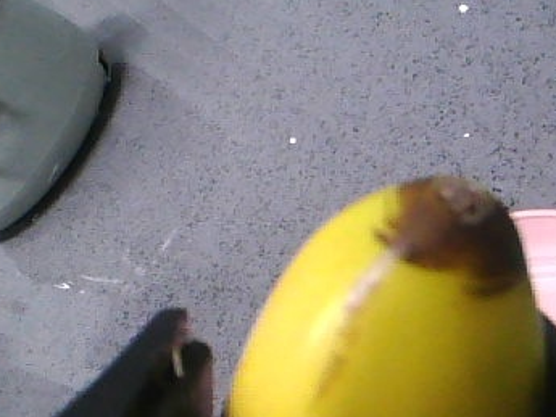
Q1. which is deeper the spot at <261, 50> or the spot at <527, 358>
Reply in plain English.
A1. Between the spot at <261, 50> and the spot at <527, 358>, the greater distance from the camera belongs to the spot at <261, 50>.

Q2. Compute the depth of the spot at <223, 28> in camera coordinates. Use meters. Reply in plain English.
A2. The spot at <223, 28> is at a depth of 0.713 m.

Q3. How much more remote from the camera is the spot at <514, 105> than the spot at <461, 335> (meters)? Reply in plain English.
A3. The extra depth of the spot at <514, 105> over the spot at <461, 335> is 0.318 m.

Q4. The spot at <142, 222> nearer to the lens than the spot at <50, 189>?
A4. yes

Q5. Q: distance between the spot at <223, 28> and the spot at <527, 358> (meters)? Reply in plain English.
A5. As the crow flies, the spot at <223, 28> to the spot at <527, 358> is 0.644 m.

